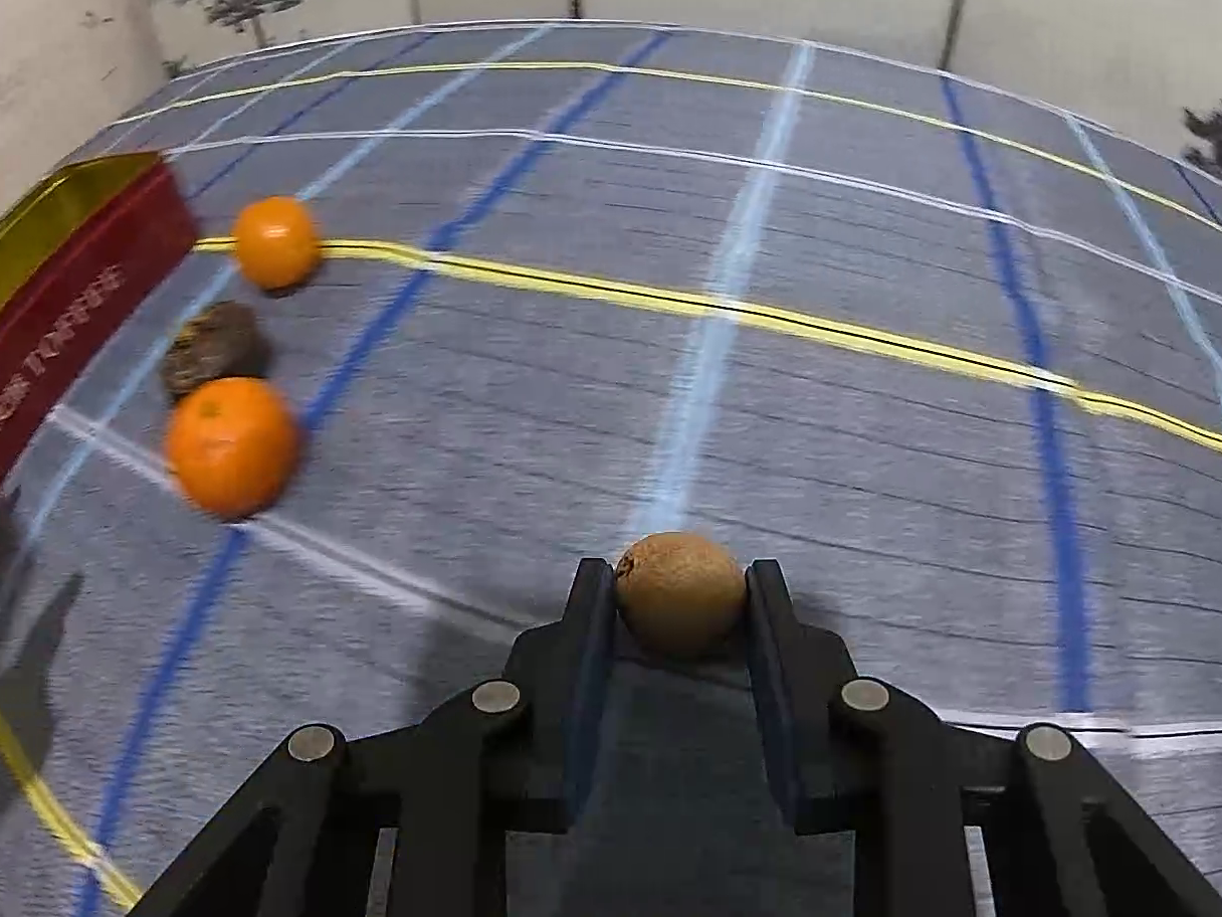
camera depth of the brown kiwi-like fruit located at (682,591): 0.107 m
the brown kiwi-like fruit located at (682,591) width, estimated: 0.024 m
